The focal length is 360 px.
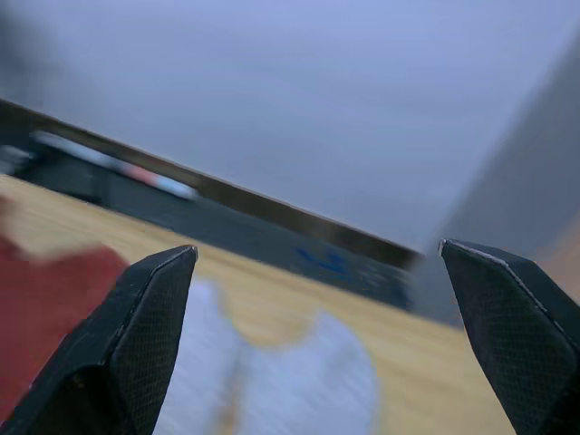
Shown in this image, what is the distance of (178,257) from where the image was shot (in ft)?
0.30

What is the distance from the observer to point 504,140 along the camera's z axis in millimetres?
899

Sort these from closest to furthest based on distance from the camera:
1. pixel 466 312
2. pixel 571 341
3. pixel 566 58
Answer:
pixel 571 341, pixel 466 312, pixel 566 58

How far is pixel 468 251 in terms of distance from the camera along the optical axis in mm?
91

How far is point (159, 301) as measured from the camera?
75 mm

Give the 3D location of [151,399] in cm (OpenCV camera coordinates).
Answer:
(-2.8, 3.7, 7.1)

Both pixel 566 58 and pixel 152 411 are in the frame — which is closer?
pixel 152 411

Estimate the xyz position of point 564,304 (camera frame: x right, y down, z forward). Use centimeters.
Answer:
(5.1, 1.6, 6.5)

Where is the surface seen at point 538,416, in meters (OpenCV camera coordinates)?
(0.046, 0.037, 0.064)

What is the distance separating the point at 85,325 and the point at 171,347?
0.03 m

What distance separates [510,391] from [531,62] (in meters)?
1.04

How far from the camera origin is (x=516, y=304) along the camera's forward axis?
70 mm

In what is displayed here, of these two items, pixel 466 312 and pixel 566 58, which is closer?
pixel 466 312

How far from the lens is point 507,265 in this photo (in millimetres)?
77

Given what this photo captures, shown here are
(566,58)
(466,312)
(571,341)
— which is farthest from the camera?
(566,58)

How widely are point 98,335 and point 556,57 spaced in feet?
3.56

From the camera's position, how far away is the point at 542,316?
0.06 metres

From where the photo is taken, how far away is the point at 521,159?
0.85 meters

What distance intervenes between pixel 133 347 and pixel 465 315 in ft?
0.26

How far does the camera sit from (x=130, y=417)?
0.207 feet

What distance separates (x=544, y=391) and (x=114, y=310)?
7.9 cm

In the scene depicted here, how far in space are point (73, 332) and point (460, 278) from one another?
9.0 cm
